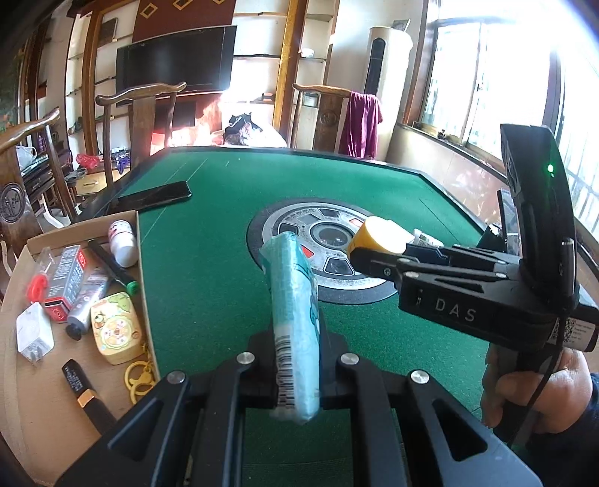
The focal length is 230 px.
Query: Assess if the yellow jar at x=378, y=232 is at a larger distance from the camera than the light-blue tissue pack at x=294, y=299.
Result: yes
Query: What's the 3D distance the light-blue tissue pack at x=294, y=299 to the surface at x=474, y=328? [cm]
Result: 8.0 cm
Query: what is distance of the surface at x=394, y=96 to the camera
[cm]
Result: It's 147.7 cm away.
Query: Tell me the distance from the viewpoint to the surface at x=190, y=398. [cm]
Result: That's 6.2 cm.
